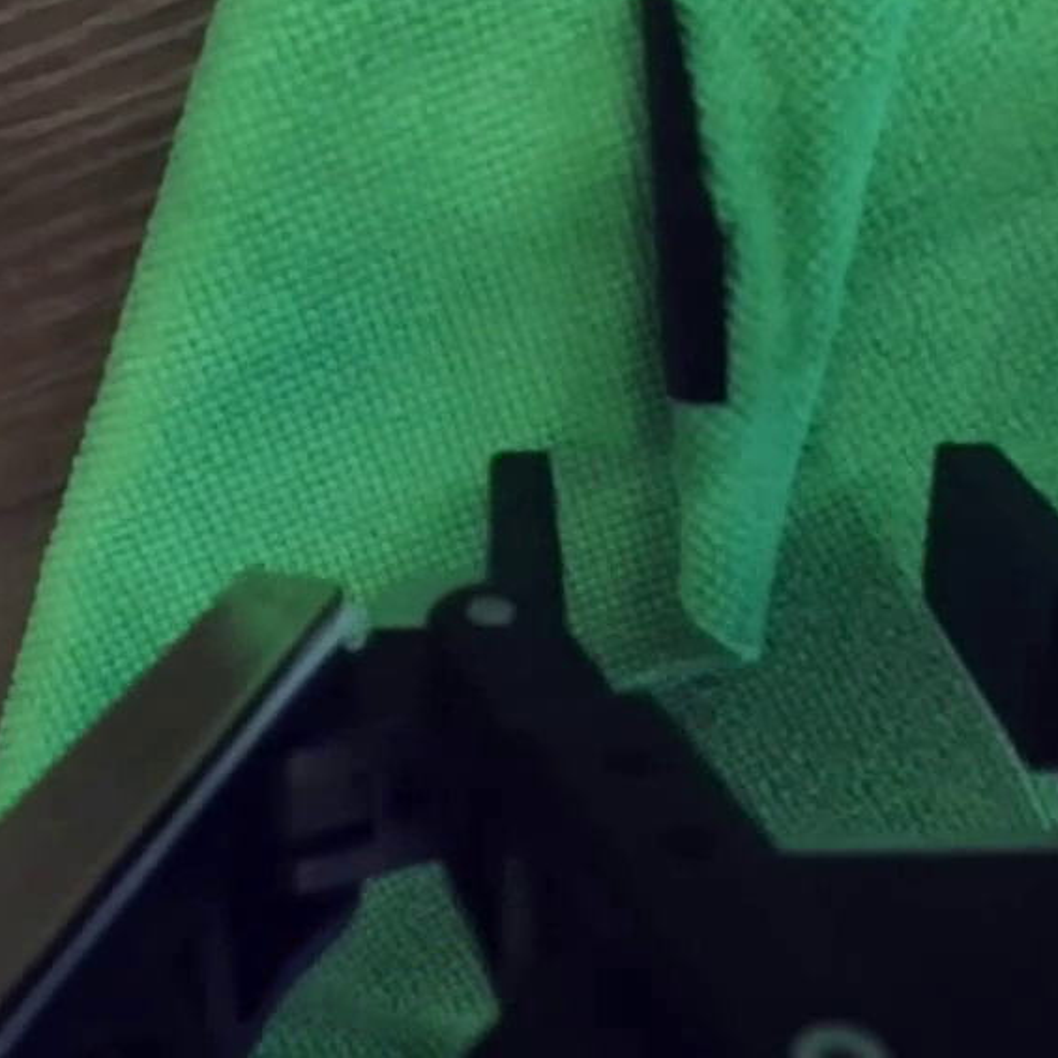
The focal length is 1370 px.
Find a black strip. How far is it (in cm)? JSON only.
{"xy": [693, 302], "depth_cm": 17.7}
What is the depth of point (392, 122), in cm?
17.4
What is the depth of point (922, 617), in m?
0.198
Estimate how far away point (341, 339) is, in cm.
18.1
